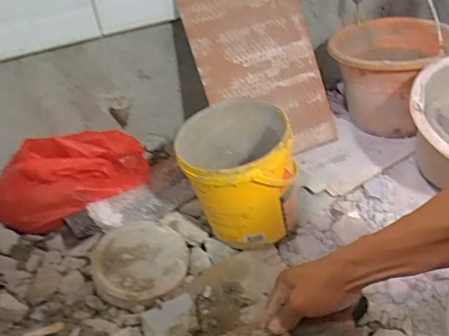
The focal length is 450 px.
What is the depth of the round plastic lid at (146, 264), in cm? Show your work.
Edges: (90, 264), (188, 264)
True size ≈ 16.1 cm
Size in the image = 188 - 90 = 98 px
Depth = focal length × true size / size in the image = 450 × 16.1 / 98 = 73.9 cm
